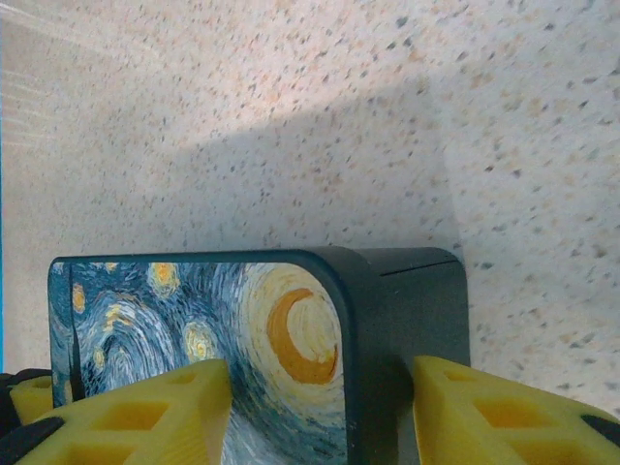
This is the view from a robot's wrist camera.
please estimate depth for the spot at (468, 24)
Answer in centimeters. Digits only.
12.8
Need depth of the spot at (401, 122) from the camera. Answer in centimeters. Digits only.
14.4
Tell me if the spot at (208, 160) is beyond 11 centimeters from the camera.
yes
